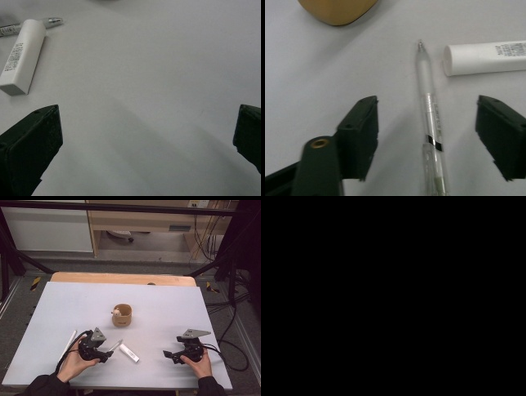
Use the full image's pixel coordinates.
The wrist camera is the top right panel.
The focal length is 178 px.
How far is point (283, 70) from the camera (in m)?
0.152
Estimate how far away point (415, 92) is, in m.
0.146
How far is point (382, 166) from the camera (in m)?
0.126
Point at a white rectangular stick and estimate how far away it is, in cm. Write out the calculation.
Position in the image: (500, 56)
Edge pixels: (500, 41), (502, 71)
Size in pixels = √((502 - 500)² + (71 - 41)²) = 30 px
Real size ≈ 2.3 cm
Depth = focal length · real size / size in pixels = 178 · 2.3 / 30 = 13.6 cm
